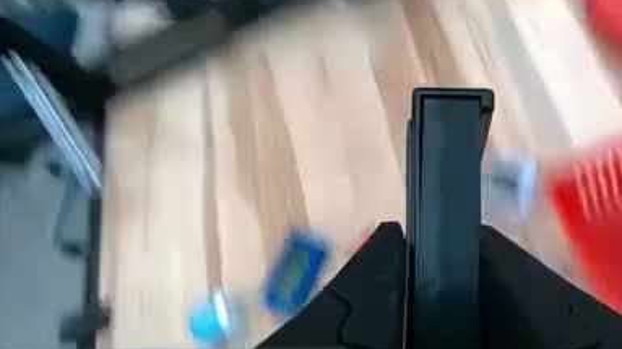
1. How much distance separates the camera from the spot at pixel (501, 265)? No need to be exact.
8 cm
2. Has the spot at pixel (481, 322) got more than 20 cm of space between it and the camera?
no
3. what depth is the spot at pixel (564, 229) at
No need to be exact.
34 cm
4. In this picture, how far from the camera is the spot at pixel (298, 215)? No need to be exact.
46 cm
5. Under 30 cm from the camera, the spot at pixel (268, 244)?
no
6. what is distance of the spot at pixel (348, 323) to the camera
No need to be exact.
7 cm
